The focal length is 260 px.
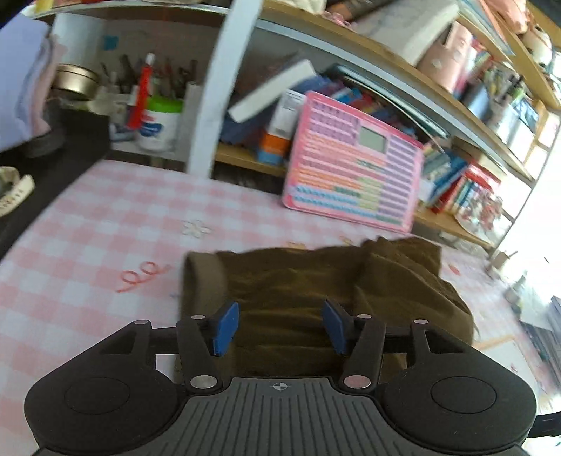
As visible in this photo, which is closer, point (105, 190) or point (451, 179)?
point (105, 190)

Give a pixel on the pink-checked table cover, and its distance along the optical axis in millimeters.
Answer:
[105, 217], 270 millimeters

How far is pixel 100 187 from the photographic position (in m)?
0.31

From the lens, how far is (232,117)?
370 mm

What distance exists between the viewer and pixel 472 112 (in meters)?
0.41

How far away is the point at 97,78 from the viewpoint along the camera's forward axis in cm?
34.1

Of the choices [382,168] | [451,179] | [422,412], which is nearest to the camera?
[422,412]

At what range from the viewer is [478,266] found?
23.17 inches

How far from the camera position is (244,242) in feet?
1.08

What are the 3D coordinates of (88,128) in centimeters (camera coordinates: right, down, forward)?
(-32.7, -19.2, 32.6)

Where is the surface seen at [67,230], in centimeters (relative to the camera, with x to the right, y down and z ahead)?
(-24.6, -1.4, 22.7)

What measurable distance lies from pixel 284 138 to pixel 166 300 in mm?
337

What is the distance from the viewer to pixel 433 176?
58.4cm

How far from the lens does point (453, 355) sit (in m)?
0.06

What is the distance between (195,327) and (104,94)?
57.9cm

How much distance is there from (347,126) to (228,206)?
26.1cm

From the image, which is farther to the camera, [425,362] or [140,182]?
[140,182]

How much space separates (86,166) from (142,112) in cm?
13.5
